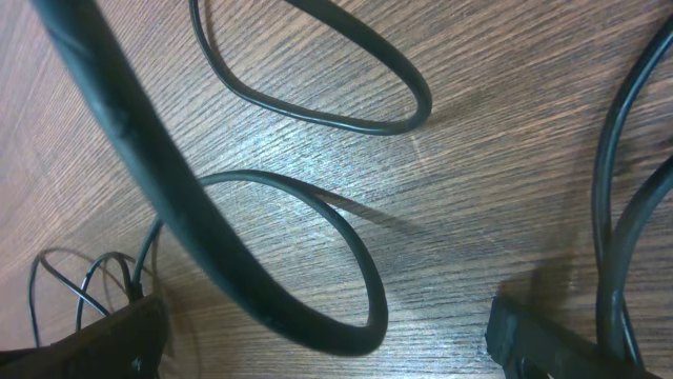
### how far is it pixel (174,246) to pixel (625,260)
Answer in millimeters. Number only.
185

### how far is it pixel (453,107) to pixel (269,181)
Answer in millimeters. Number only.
73

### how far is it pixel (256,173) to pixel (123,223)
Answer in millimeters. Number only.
123

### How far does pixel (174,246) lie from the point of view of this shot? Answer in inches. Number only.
7

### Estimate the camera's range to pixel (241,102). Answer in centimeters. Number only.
14

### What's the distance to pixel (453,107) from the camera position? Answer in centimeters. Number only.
9

